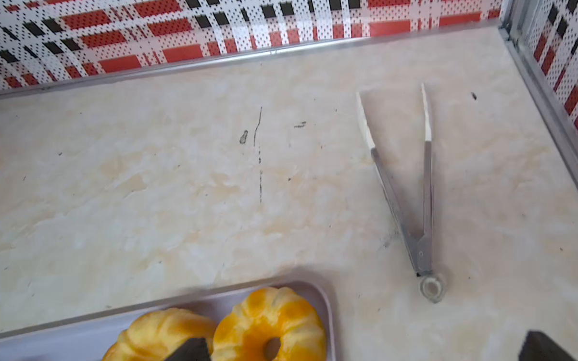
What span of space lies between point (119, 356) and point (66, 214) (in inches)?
9.18

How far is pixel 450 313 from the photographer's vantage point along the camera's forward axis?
10.36 inches

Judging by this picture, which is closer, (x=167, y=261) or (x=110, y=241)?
(x=167, y=261)

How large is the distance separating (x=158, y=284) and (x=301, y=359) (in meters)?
0.187

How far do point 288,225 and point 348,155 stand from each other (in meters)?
0.106

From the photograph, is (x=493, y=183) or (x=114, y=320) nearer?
(x=493, y=183)

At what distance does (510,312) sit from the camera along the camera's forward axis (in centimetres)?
24.6

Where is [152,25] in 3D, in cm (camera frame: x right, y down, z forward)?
(-21.3, -23.8, 58.5)

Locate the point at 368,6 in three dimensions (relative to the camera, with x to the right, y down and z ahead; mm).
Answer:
(128, -260, 493)

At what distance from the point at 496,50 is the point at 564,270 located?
0.980ft

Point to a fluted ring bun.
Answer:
[267,352]

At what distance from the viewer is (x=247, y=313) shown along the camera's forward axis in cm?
27.5

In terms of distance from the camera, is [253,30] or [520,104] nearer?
[520,104]

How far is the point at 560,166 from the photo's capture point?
0.292 m

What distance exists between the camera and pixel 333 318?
29.5 centimetres

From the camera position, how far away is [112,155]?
0.497 m

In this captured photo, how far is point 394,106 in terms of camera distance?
402mm

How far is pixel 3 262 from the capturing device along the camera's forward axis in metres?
0.446
